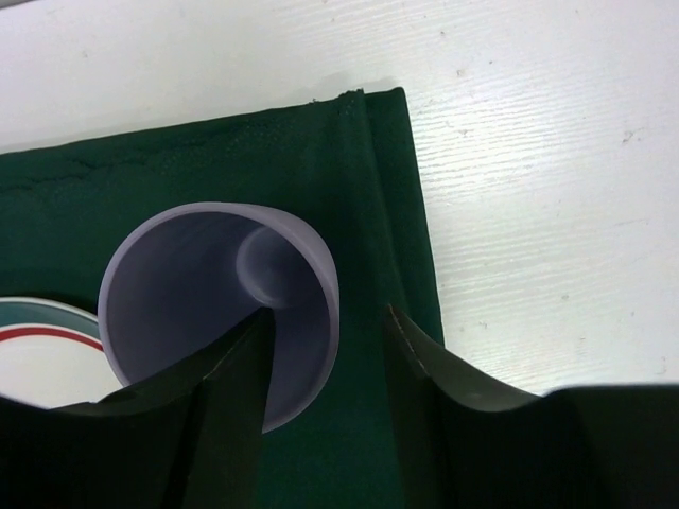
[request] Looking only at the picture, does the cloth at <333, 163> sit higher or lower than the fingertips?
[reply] higher
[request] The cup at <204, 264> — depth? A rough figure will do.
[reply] 0.19 metres
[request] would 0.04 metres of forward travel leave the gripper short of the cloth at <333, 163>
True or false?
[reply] true
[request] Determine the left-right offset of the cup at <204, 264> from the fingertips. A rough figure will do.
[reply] 0.06 metres left
